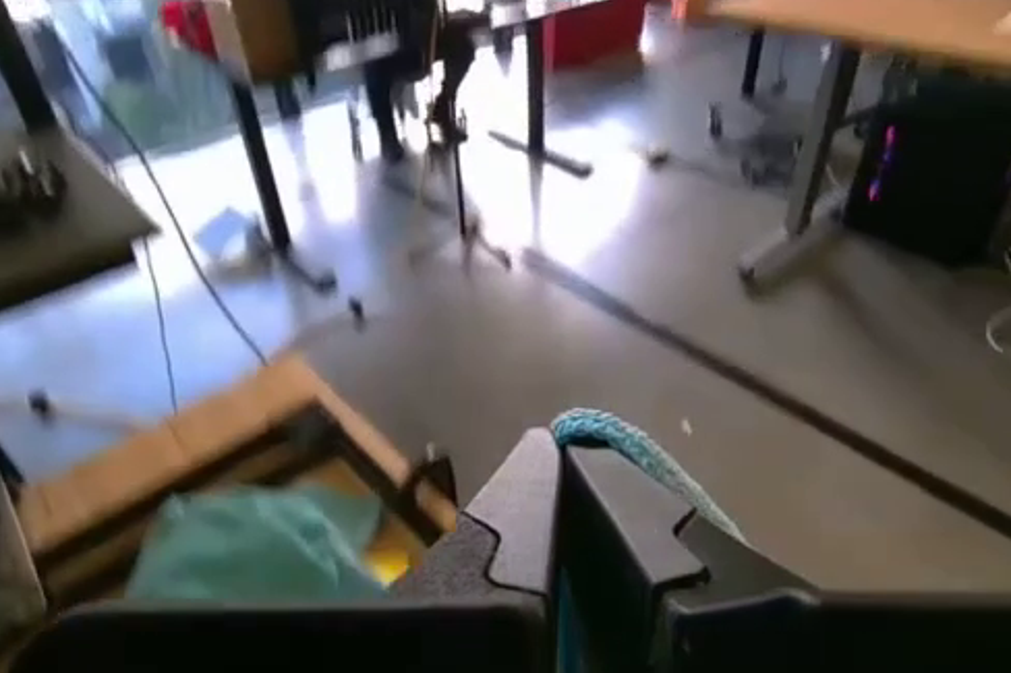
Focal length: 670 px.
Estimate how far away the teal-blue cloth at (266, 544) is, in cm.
55.1
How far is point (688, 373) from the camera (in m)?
2.09
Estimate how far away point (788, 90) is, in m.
3.83
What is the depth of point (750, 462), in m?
1.80
